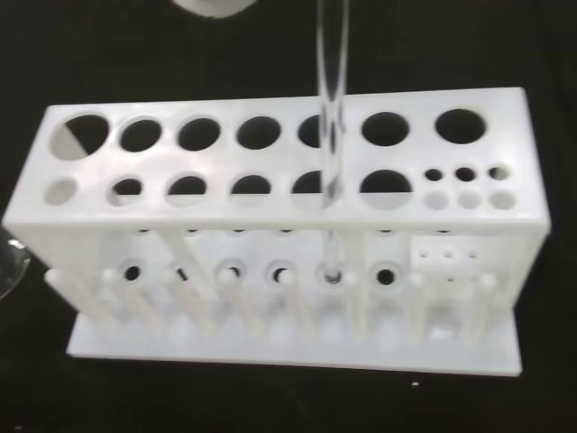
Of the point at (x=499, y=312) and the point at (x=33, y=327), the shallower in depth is the point at (x=499, y=312).
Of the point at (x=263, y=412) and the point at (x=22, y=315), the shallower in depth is the point at (x=263, y=412).
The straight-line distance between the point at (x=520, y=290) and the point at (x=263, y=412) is 144 mm.
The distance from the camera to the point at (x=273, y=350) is 280 mm.
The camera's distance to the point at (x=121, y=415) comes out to 278 mm.
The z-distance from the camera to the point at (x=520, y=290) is 285 mm.
